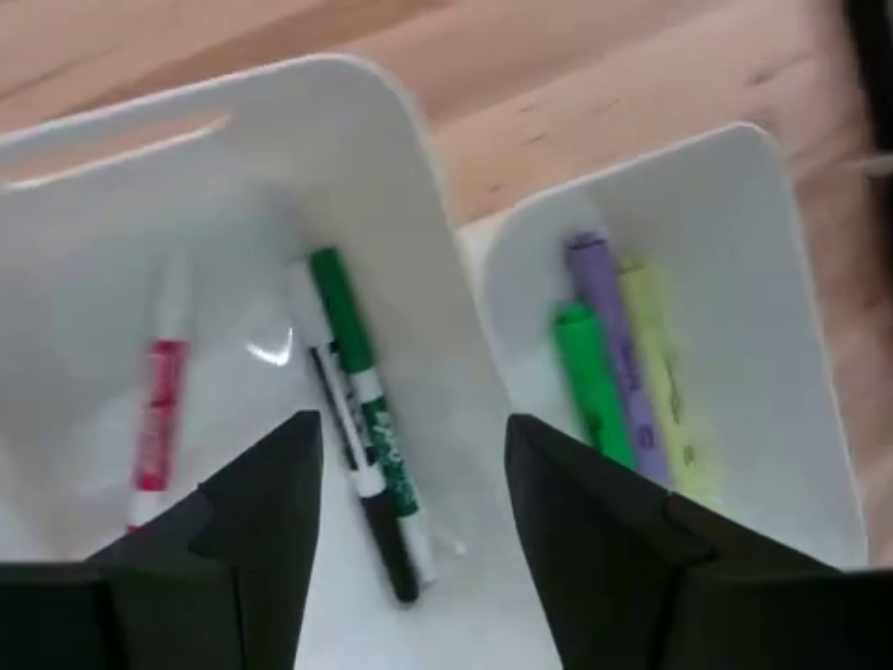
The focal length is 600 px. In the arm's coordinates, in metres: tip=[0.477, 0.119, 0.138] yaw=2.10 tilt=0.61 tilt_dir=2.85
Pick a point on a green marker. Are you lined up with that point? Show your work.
Green marker: pixel (361, 399)
Going straight down, the gripper lands at: (251, 411)
Gap right in the picture ≈ 0.040 m
Gap up in the picture ≈ 0.005 m
Picture right, in the arm's axes = (cos(yaw), sin(yaw)) = (cos(2.10), sin(2.10)) = (-0.505, 0.863)
Picture up, in the arm's axes = (-sin(yaw), cos(yaw)) = (-0.863, -0.505)
Move = gap right × picture right + gap up × picture up = 0.040 × (-0.505, 0.863) + 0.005 × (-0.863, -0.505) = (-0.025, 0.032) m
Target = tip + move = (0.477, 0.119) + (-0.025, 0.032) = (0.452, 0.151) m
Length of the move = √((-0.025)² + 0.032²) = 0.041 m
Lined up (within 0.02 m)? 0.041 ≥ 0.02, so no
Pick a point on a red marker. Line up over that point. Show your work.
Red marker: pixel (159, 414)
Going straight down, the gripper lands at: (251, 411)
Gap right in the picture ≈ -0.032 m
Gap up in the picture ≈ 0.001 m
Picture right, in the arm's axes = (cos(yaw), sin(yaw)) = (cos(2.10), sin(2.10)) = (-0.505, 0.863)
Picture up, in the arm's axes = (-sin(yaw), cos(yaw)) = (-0.863, -0.505)
Move = gap right × picture right + gap up × picture up = -0.032 × (-0.505, 0.863) + 0.001 × (-0.863, -0.505) = (0.015, -0.028) m
Target = tip + move = (0.477, 0.119) + (0.015, -0.028) = (0.492, 0.091) m
Length of the move = √(0.015² + (-0.028)²) = 0.032 m
Lined up to begin with (within 0.02 m)? 0.032 ≥ 0.02, so no
